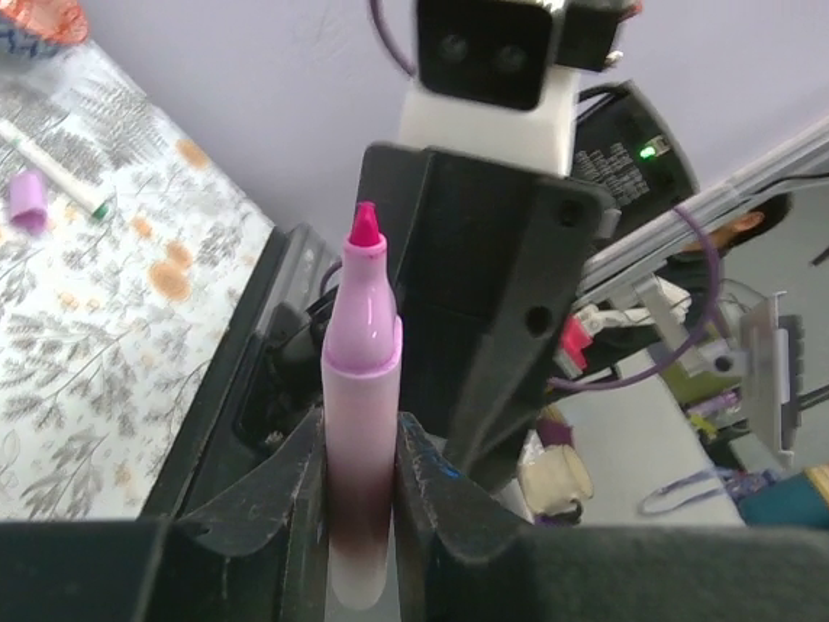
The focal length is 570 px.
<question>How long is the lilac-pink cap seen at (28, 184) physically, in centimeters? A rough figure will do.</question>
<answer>4 centimeters.</answer>
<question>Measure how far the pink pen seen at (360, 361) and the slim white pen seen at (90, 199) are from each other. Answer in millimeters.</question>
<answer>432 millimeters.</answer>
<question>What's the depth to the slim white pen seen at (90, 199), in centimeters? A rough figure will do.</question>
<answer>45 centimeters.</answer>
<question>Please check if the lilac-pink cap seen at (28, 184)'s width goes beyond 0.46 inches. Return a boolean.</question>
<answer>True</answer>
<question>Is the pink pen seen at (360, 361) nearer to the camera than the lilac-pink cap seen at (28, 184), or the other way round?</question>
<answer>The pink pen.</answer>
